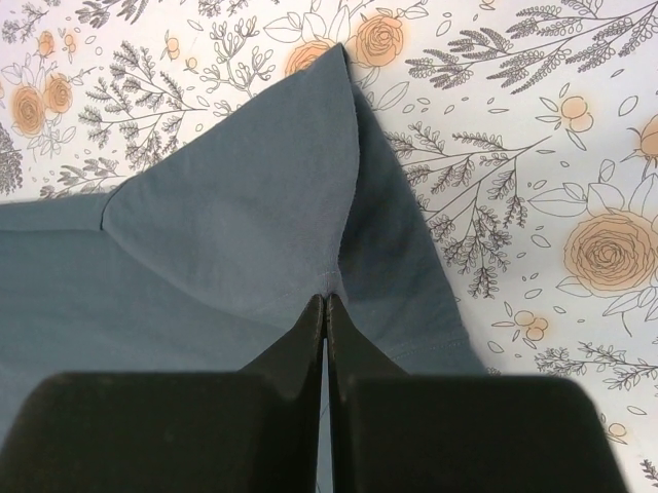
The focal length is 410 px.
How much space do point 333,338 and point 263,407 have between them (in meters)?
0.06

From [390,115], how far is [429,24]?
0.05 meters

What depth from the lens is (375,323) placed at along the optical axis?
23.9cm

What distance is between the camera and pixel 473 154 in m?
0.21

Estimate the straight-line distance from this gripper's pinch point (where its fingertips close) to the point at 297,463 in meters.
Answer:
0.09

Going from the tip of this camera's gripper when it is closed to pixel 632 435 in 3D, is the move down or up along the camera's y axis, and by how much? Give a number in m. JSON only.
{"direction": "down", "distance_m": 0.075}

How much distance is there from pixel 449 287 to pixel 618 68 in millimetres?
128

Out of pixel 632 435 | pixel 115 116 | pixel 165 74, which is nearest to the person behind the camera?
pixel 632 435

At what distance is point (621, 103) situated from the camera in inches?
7.13

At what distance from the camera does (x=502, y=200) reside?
20.7cm

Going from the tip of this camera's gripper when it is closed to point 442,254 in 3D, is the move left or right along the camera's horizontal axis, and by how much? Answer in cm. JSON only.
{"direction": "right", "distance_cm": 6.4}

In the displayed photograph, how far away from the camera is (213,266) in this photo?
0.28m

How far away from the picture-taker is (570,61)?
186 millimetres

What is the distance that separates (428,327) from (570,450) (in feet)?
0.67

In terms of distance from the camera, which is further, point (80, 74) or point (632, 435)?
point (80, 74)

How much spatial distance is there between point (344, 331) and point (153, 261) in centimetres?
24.0

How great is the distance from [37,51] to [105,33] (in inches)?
2.98

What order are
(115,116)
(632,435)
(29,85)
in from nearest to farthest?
1. (632,435)
2. (115,116)
3. (29,85)

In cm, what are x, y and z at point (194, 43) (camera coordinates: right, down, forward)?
(-8.8, -13.5, 26.1)

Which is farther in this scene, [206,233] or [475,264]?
[206,233]

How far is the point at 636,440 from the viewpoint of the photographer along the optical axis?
20.2cm

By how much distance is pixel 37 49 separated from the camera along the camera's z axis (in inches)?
12.44

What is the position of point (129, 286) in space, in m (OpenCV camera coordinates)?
(-0.160, 0.028, 0.320)

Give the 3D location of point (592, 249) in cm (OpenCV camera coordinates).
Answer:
(12.9, -0.1, 19.5)

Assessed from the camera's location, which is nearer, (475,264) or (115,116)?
(475,264)

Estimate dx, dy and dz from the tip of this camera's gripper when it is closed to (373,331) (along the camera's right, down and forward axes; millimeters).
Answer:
(28, 29, 91)

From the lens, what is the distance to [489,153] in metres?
0.21
